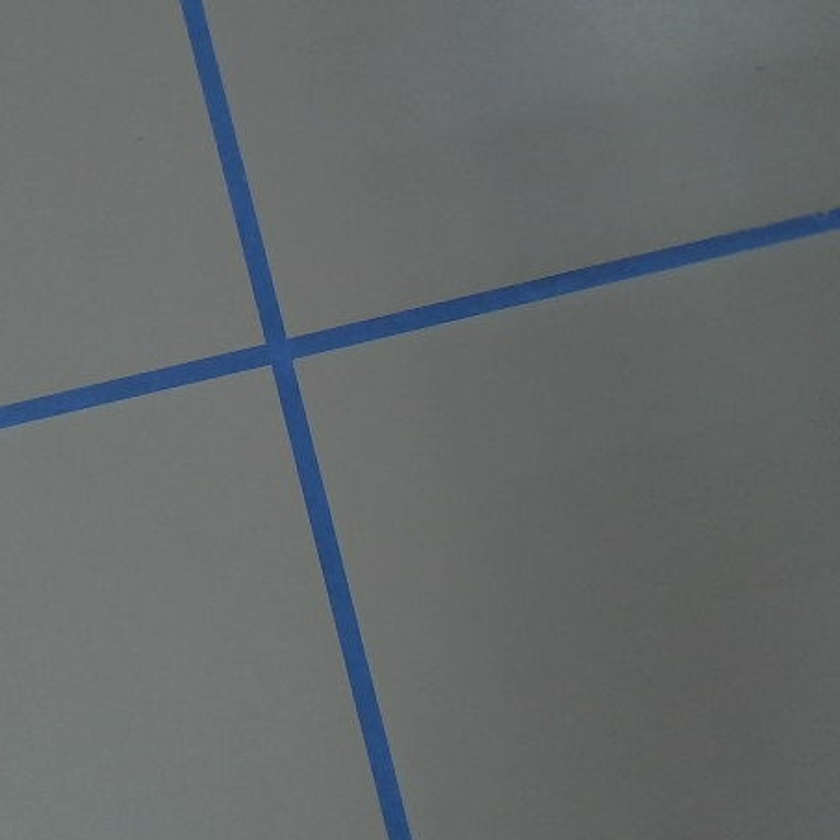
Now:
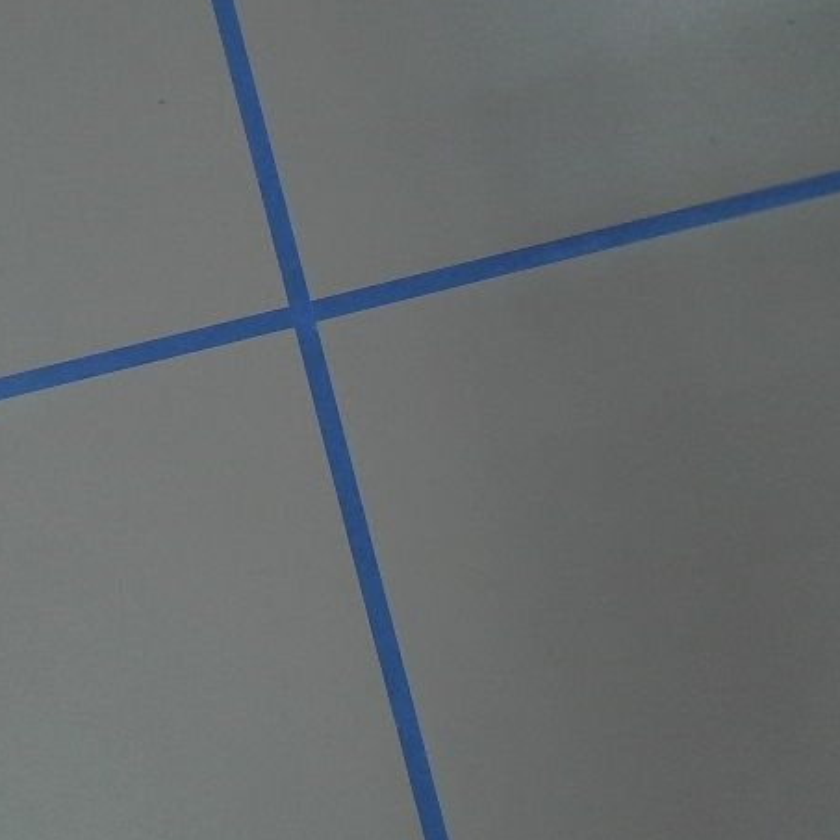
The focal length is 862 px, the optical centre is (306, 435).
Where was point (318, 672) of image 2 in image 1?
[292, 705]
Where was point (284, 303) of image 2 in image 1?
[261, 340]
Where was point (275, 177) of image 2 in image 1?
[252, 215]
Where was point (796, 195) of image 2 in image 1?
[762, 239]
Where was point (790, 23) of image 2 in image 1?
[758, 69]
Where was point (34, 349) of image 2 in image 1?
[11, 384]
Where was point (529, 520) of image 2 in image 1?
[500, 556]
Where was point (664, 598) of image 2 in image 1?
[631, 632]
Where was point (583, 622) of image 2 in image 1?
[551, 656]
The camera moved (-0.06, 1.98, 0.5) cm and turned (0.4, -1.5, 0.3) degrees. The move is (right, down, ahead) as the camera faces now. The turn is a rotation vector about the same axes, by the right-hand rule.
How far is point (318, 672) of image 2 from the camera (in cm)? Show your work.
Match in image 1: (292, 705)
Lens distortion: small
With the camera's turn undone = (292, 705) rotated by (-0.4, 1.5, -0.3) degrees = (316, 712)
Disparity in y = 712 - 672 = 40 px
Pixels from centre = 712 - 435 = 277 px
Depth = (focal length * move down - pixels from centre * move ahead) / disparity = (862 * 1.98 - 277 * 0.5) / 40 = (1706.76 - 138.5) / 40 = 1568.26 / 40 = 39.2 cm
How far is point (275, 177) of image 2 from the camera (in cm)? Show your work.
Match in image 1: (252, 215)
Lens distortion: small
With the camera's turn undone = (252, 215) rotated by (-0.4, 1.5, -0.3) degrees = (274, 222)
Disparity in y = 222 - 177 = 45 px
Pixels from centre = 222 - 435 = -213 px
Depth = (focal length * move down - pixels from centre * move ahead) / disparity = (862 * 1.98 - (-213) * 0.5) / 45 = (1706.76 - (-106.5)) / 45 = 1813.26 / 45 = 40.3 cm
